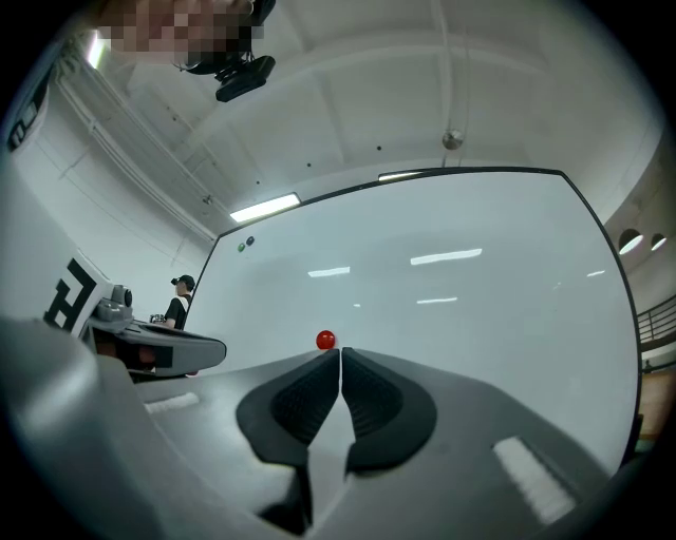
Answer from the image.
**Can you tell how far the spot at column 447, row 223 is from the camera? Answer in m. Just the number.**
0.230

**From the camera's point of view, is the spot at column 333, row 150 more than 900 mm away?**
Yes

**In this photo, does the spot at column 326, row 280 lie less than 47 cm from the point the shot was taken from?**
Yes

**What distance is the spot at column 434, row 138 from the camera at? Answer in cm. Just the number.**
155.0

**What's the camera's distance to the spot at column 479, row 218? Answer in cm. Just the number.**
20.9

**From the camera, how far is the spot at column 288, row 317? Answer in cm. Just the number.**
26.5

